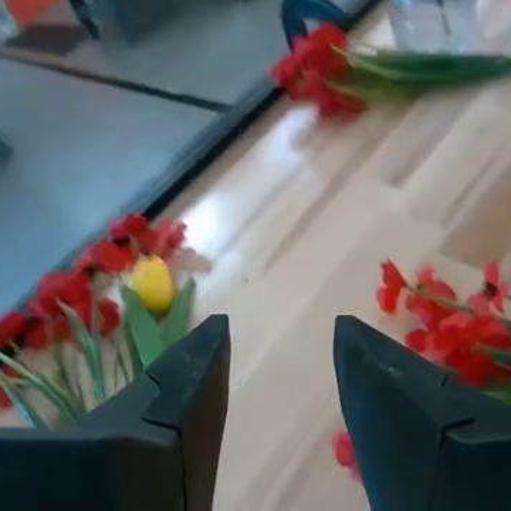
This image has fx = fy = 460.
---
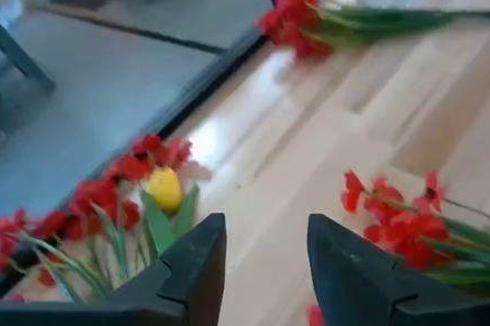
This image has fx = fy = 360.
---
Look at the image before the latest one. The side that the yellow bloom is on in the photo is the left.
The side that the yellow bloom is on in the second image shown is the left.
